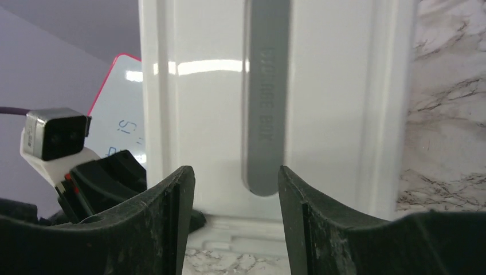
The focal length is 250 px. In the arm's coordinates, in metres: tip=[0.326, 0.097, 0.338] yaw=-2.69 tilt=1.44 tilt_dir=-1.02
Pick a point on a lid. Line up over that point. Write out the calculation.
Lid: at (206, 114)
Going straight down, the gripper lands at: (373, 238)
Error right in the image: about -0.034 m
Error up in the image: about 0.059 m
Image right, in the arm's axes = (cos(yaw), sin(yaw)) = (cos(-2.69), sin(-2.69)) = (-0.900, -0.436)
Image up, in the arm's axes = (-sin(yaw), cos(yaw)) = (0.436, -0.900)
Move = error right * image right + error up * image up = -0.034 * (-0.900, -0.436) + 0.059 * (0.436, -0.900) = (0.056, -0.038) m
New position = tip + move = (0.326, 0.097) + (0.056, -0.038) = (0.382, 0.059) m
Distance to move = sqrt(0.056^2 + (-0.038)^2) = 0.068 m
Lined up already (within 0.02 m)? 0.068 >= 0.02, so no
